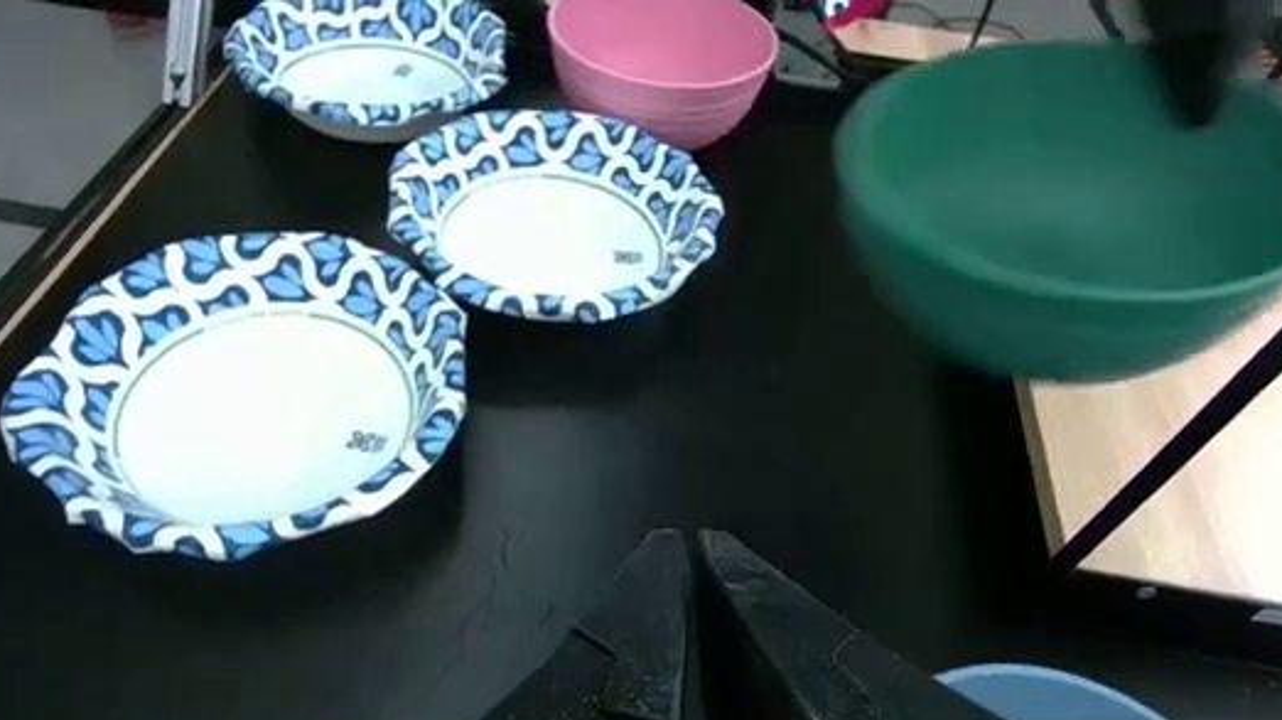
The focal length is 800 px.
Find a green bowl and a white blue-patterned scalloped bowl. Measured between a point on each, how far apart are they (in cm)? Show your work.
Green bowl: at (1079, 232), depth ≈ 29.9 cm
White blue-patterned scalloped bowl: at (232, 409), depth ≈ 36.8 cm
Difference across the image ≈ 36.0 cm
Depth difference = 36.8 − 29.9 = 6.9 cm
Distance = √(difference across the image² + depth difference²) = √(36.0² + 6.9²) = 36.7 cm
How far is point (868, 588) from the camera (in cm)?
35.4
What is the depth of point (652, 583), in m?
0.087
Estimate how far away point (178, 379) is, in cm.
36.9
